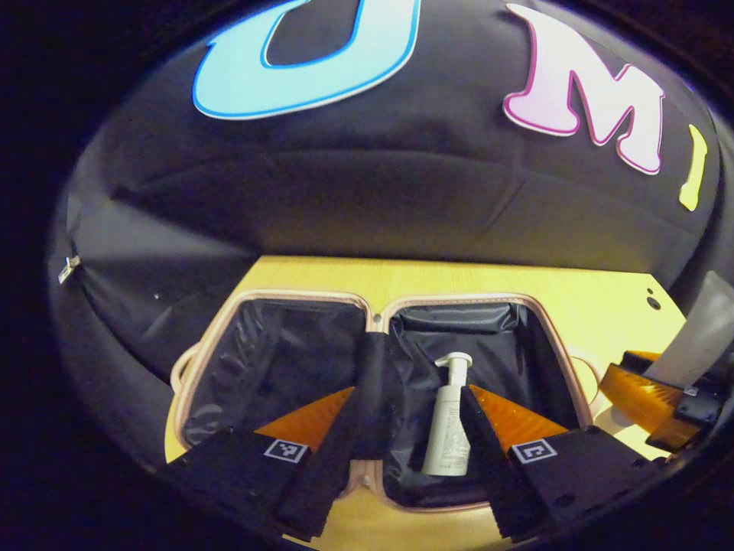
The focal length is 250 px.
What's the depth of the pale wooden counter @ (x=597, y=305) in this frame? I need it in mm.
345 millimeters

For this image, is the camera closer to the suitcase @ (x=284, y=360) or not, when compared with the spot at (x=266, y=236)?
Yes

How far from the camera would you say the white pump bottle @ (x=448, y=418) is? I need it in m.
0.208 meters

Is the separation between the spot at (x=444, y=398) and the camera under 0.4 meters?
Yes

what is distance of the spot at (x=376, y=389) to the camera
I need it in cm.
22.7 centimeters

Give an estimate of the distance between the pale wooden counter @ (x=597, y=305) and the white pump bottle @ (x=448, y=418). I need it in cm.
43.1 centimeters

